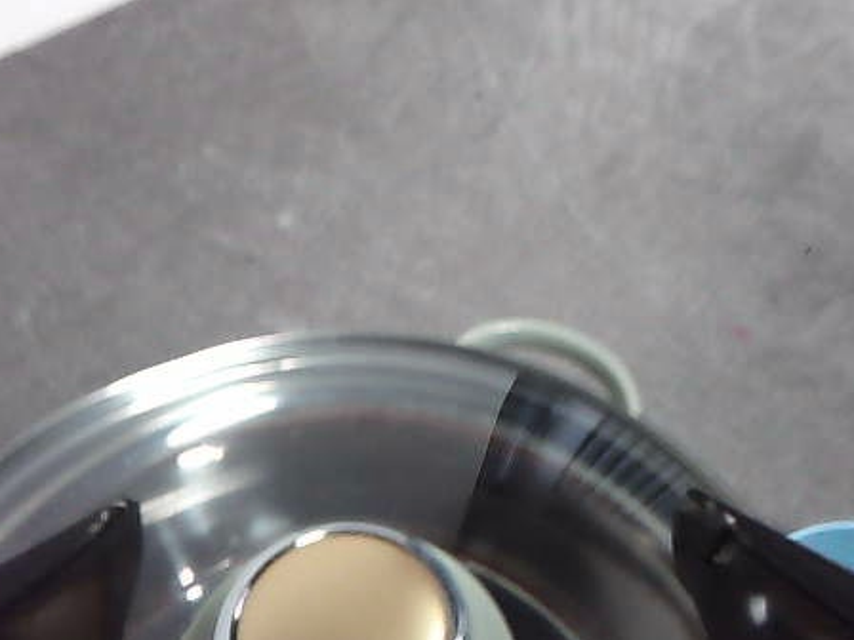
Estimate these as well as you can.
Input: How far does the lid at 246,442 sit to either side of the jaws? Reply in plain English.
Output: The lateral shift required before the jaws line up with the lid at 246,442 is 4.9 cm left.
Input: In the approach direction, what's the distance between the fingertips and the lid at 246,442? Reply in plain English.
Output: Measured along the approach axis, the fingertips are short of the lid at 246,442 by 12.0 cm.
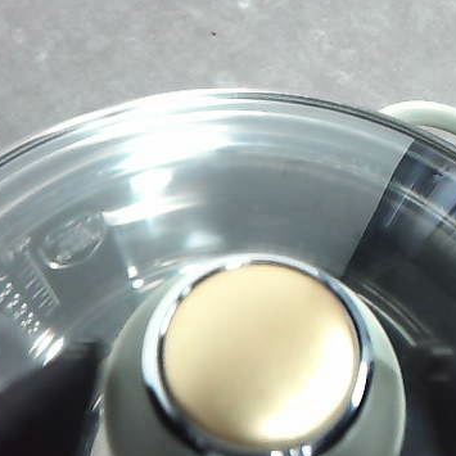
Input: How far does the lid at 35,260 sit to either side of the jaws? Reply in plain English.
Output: The lateral shift required before the jaws line up with the lid at 35,260 is 7.8 cm left.
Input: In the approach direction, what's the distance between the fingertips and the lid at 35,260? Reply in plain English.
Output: Measured along the approach axis, the fingertips are short of the lid at 35,260 by 7.4 cm.
